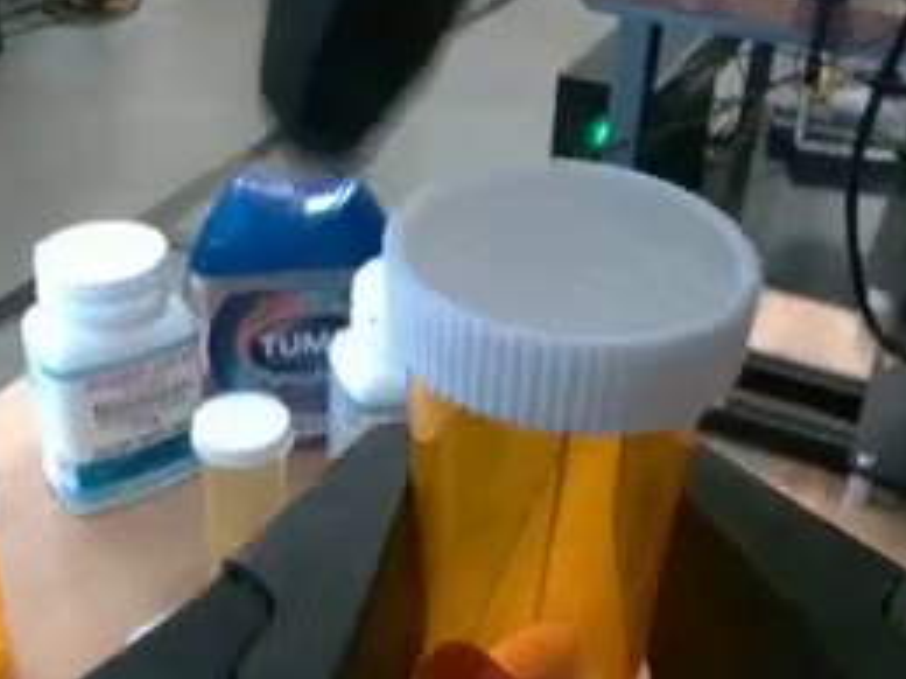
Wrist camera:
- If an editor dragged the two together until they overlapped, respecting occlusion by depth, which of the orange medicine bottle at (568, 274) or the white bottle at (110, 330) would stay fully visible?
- The orange medicine bottle.
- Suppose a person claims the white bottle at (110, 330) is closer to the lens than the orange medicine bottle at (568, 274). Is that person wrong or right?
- Wrong.
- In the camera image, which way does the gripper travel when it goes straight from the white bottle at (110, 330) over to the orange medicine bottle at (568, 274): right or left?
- Right.
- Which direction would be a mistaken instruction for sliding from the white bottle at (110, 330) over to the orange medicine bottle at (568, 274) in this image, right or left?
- Left.
